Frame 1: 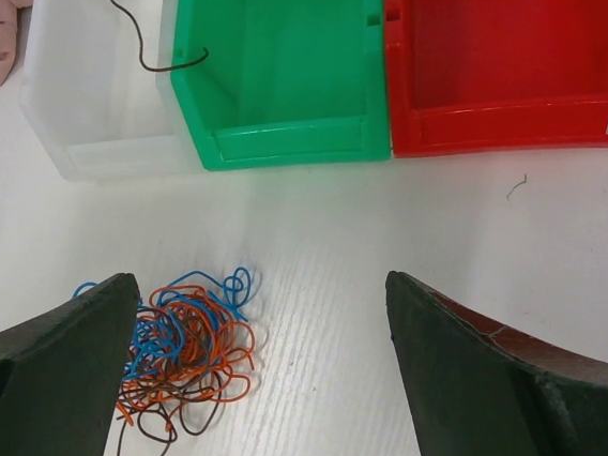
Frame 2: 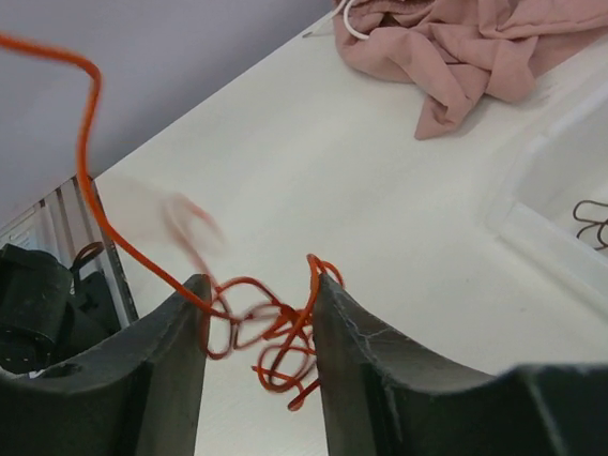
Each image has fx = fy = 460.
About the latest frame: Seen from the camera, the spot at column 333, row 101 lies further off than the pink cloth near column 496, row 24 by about 8.1 cm.
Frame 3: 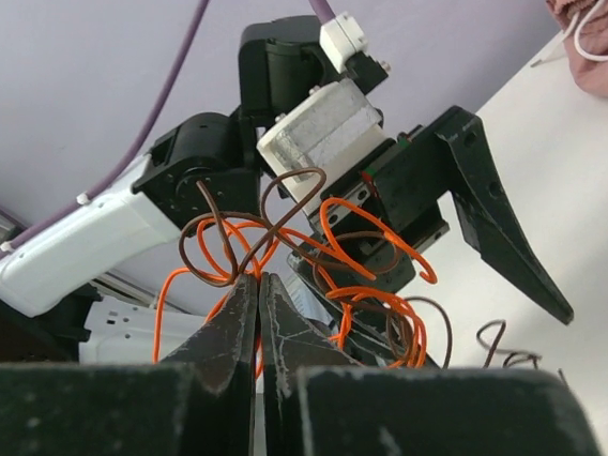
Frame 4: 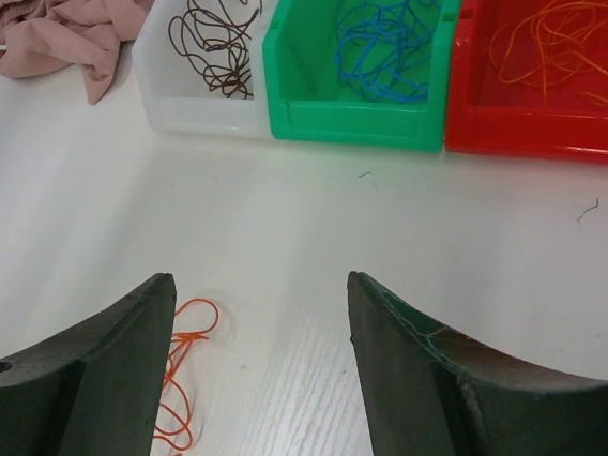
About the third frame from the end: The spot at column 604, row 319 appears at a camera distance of 33.0 cm.
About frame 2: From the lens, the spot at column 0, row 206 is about 62.9 cm away.
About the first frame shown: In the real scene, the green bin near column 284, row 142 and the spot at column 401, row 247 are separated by 9.6 cm, point to point.
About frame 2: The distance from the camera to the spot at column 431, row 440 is 5.2 cm.
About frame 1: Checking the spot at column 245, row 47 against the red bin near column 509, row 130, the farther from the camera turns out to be the spot at column 245, row 47.
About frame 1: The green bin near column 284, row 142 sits 28.1 cm from the camera.
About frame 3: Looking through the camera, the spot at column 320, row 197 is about 24.9 cm away.
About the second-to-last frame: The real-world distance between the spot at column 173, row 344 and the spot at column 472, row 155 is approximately 32.3 cm.
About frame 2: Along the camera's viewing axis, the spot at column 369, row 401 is 6.6 cm out.
